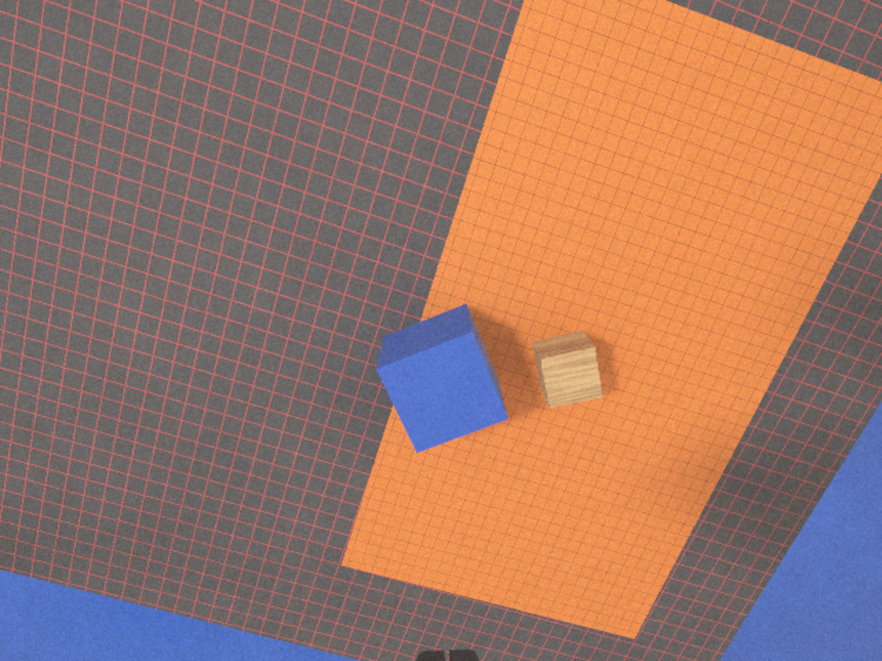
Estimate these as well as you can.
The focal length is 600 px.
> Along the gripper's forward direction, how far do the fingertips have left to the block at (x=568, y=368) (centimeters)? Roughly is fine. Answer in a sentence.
Counting only the direction the gripper points, the block at (x=568, y=368) is ahead of the jaw tips by 21 centimetres.
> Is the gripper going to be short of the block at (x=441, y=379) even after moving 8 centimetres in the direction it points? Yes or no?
yes
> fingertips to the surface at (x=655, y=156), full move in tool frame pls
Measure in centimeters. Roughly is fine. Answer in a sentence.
The gripper-frame move from the fingertips to the surface at (x=655, y=156) is 12 centimetres right, 8 centimetres up and 23 centimetres forward.
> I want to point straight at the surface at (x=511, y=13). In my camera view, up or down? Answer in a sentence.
To be aimed dead at the surface at (x=511, y=13), I should move in my camera view up.
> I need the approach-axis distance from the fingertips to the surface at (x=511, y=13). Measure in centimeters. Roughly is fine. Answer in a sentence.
The approach depth from the fingertips to the surface at (x=511, y=13) is about 24 centimetres.
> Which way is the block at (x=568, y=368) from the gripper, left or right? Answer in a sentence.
Measured against the claw, the block at (x=568, y=368) lies right.
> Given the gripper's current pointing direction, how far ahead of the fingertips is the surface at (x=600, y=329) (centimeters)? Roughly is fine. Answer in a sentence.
Measured along the approach axis, the fingertips are short of the surface at (x=600, y=329) by 24 centimetres.
